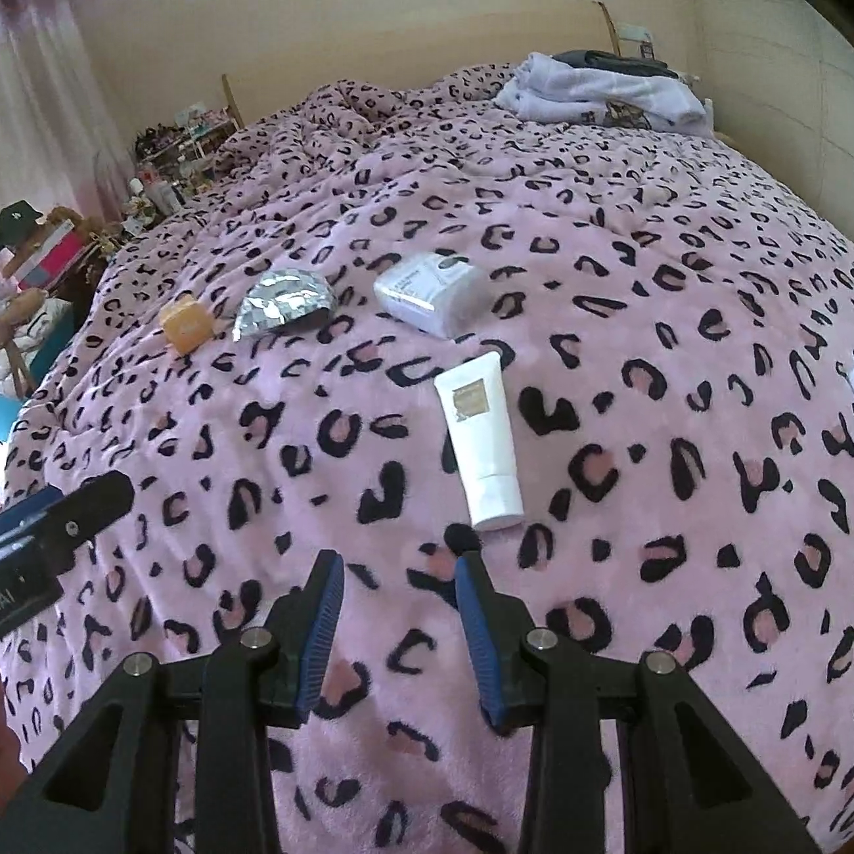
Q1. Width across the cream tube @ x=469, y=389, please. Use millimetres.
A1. Approx. 34 mm.

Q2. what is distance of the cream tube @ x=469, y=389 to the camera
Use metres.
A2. Approx. 0.239 m.

